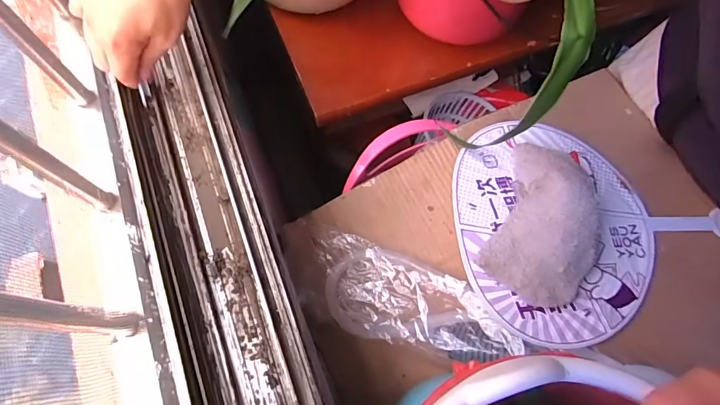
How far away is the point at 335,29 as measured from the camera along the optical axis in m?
0.636

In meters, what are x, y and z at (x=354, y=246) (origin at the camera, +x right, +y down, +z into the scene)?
(-0.008, 0.059, 0.544)

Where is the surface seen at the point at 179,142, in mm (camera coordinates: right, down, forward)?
(-184, -61, 419)

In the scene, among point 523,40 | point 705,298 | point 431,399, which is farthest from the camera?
point 523,40

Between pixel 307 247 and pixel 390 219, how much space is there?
0.119 m

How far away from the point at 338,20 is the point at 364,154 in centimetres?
23.2

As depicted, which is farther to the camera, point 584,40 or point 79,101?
point 79,101

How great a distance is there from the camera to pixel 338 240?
0.547m

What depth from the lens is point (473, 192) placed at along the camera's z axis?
48.9 cm

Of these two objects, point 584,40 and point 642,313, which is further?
point 642,313

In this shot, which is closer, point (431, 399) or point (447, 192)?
point (431, 399)

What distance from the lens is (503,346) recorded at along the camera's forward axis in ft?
1.446

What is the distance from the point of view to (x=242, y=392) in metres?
0.345

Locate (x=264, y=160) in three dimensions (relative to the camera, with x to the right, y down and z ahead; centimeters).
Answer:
(-21.7, -9.5, 93.3)

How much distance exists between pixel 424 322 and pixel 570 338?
15.6 cm

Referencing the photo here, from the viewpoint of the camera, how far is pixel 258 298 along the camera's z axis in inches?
14.71

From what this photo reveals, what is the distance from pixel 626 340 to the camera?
1.458 feet

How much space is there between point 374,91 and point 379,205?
0.179 m

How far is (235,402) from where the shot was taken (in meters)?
0.341

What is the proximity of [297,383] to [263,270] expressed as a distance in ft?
0.340

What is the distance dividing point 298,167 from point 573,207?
2.112 ft

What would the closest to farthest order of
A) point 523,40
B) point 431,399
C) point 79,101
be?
point 431,399
point 79,101
point 523,40

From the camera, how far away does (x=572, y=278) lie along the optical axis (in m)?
0.436
